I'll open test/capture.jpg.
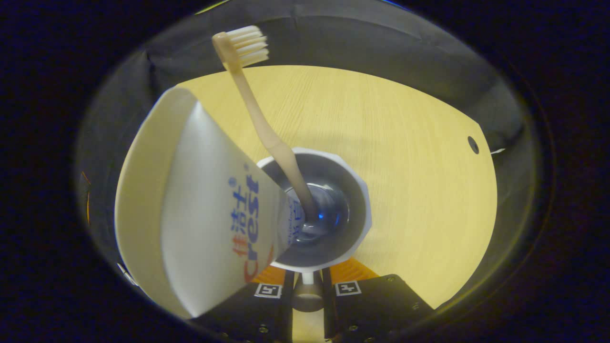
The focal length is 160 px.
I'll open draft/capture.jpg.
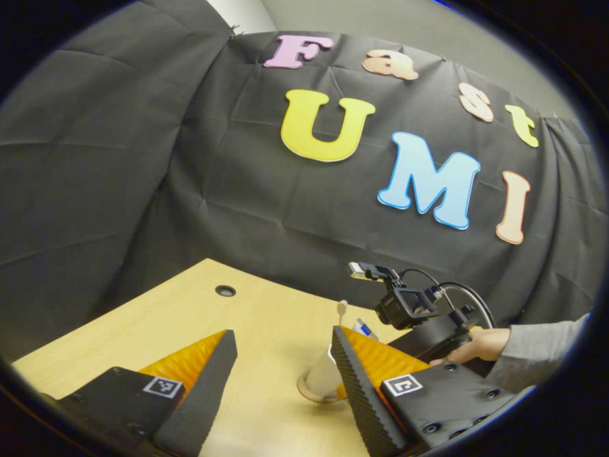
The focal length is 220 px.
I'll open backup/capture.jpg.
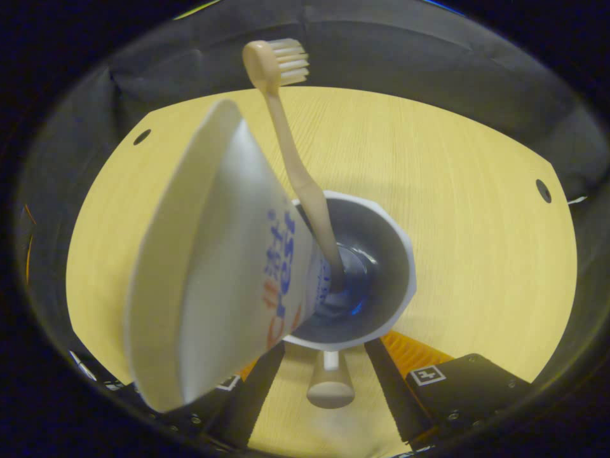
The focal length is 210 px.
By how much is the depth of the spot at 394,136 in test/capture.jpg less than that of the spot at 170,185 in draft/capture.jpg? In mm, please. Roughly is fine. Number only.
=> 648
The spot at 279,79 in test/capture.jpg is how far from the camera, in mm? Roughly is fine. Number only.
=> 290
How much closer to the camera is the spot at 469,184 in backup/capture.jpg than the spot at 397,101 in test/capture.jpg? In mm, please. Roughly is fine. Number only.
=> 50
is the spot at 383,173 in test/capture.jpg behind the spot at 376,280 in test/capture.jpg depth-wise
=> Yes
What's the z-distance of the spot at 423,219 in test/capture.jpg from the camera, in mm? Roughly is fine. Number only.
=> 181
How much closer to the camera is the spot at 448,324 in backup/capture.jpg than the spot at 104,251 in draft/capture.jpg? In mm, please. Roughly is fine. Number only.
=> 407
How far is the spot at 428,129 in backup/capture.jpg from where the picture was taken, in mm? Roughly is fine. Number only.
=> 249
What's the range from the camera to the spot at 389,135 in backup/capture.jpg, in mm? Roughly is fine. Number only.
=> 248
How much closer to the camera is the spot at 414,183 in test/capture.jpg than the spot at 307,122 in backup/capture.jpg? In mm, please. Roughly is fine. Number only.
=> 73
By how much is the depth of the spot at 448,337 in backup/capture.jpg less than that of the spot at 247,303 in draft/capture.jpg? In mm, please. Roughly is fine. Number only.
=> 406
